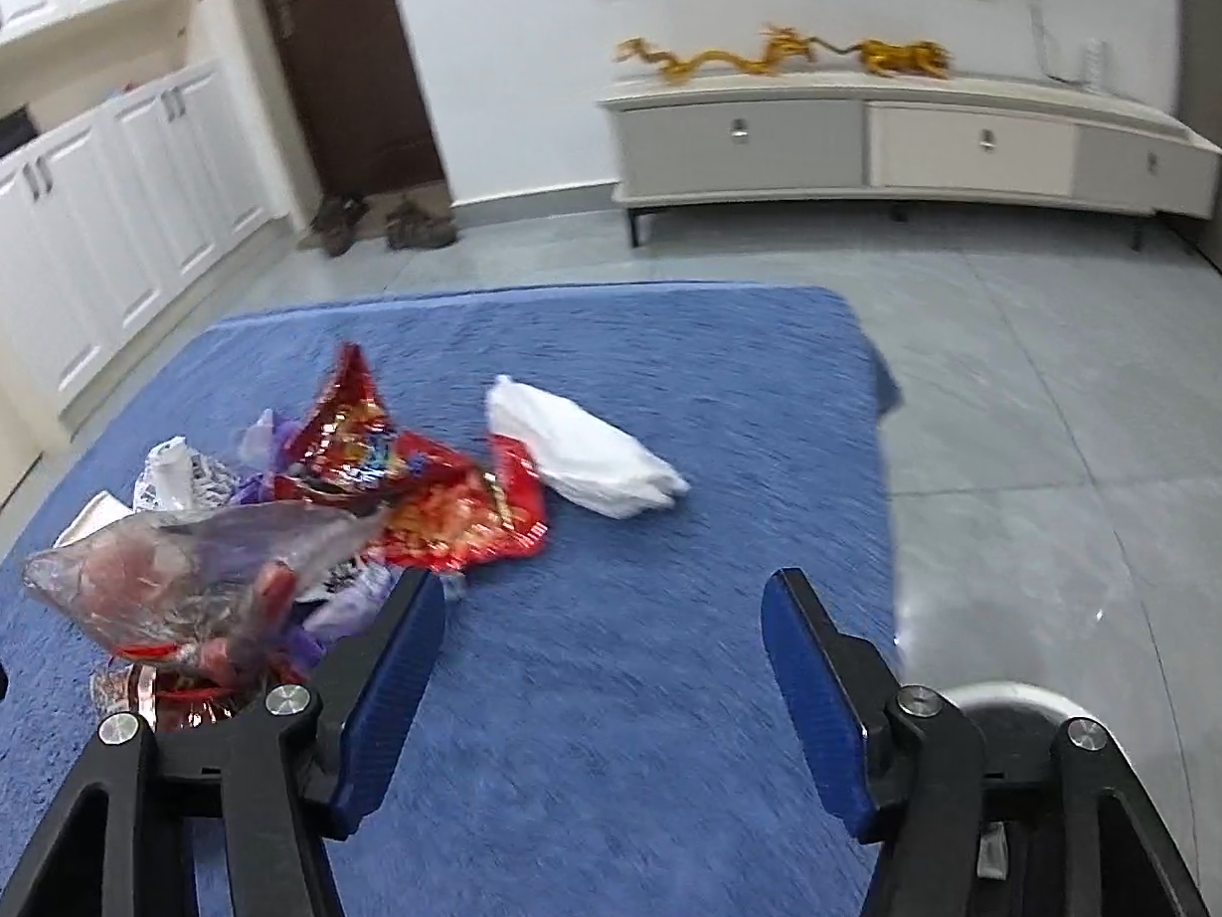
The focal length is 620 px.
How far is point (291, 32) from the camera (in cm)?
207.1
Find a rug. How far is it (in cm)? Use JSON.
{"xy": [591, 788], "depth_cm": 17.5}
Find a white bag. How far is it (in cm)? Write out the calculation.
Position in the image: (591, 457)
Endpoints: (557, 492), (601, 419)
Size in the image = √((601 - 557)² + (492 - 419)²) = 85 px
Physical size ≈ 3.8 cm
Depth = focal length · physical size / size in the image = 620 · 3.8 / 85 = 27.7 cm
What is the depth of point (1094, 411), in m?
0.836
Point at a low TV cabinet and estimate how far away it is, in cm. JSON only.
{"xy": [889, 141], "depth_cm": 125.4}
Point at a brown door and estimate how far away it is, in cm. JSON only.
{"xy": [332, 4], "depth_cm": 197.8}
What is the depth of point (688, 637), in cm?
21.4
